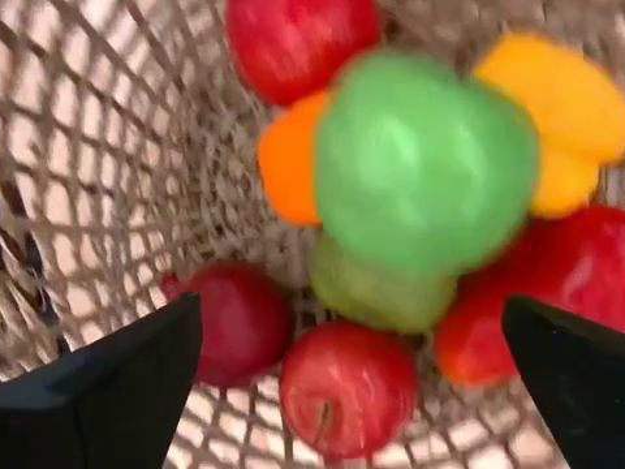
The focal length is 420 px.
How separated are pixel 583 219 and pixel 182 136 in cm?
25.6

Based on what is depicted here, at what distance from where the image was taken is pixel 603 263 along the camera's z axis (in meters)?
0.168

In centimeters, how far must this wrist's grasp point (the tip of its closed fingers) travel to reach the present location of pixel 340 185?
5.5

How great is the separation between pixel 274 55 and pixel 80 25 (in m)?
0.095

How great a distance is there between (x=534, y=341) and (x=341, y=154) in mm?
84

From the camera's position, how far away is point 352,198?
0.487 feet

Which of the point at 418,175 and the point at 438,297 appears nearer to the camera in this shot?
the point at 418,175

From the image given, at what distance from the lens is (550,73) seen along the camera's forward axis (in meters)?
0.166

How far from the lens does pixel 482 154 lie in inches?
5.29

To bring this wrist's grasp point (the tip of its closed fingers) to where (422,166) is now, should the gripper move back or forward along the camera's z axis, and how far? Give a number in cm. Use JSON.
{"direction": "forward", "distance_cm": 2.7}

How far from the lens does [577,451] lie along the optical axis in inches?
3.15

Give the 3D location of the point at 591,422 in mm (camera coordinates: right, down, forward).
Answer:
(52, 35, 76)

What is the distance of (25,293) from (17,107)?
0.083 m

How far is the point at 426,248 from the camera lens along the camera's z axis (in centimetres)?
14.9

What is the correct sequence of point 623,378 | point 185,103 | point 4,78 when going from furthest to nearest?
point 185,103 > point 4,78 > point 623,378

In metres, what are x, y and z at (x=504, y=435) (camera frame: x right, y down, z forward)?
(0.101, 0.106, 0.217)

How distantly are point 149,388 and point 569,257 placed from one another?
170 millimetres

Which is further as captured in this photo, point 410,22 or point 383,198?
point 410,22

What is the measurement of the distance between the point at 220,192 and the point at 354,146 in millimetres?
181

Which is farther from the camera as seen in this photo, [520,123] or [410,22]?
[410,22]

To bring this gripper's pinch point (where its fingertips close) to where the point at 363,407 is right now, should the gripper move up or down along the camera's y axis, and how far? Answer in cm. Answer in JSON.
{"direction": "down", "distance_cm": 6.7}

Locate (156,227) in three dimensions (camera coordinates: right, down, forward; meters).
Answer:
(-0.114, -0.005, 0.310)

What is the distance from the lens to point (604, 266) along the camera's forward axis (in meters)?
0.168

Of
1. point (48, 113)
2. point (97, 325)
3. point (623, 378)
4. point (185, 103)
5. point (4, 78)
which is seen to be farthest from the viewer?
point (185, 103)

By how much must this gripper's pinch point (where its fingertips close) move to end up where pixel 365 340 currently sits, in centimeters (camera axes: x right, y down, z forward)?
(1.6, 3.7, 11.3)

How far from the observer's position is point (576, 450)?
0.080 meters

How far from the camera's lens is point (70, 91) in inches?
8.53
